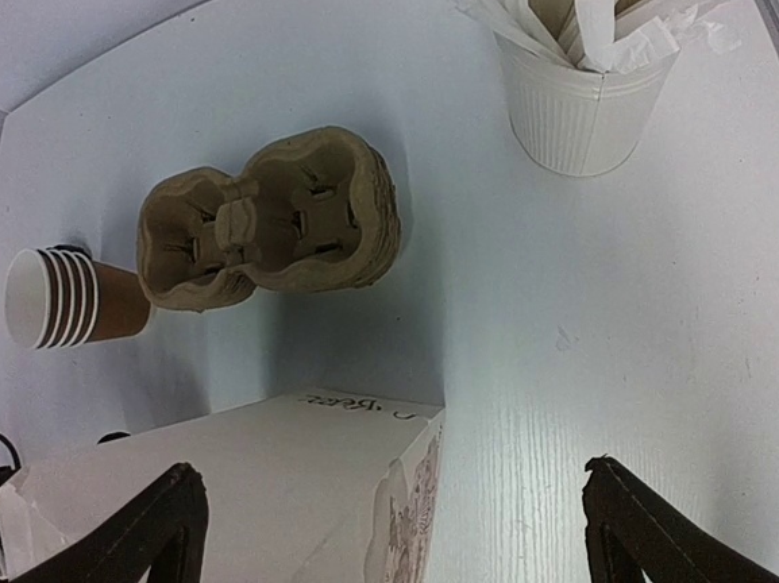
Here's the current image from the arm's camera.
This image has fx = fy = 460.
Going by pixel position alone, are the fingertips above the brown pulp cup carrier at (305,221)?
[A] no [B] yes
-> A
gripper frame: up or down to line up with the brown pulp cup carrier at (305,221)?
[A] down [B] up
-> A
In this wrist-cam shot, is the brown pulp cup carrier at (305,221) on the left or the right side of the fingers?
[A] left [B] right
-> A
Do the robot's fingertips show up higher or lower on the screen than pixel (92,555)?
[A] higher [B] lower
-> A
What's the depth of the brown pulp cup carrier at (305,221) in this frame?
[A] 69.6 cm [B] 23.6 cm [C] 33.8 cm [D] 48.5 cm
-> C
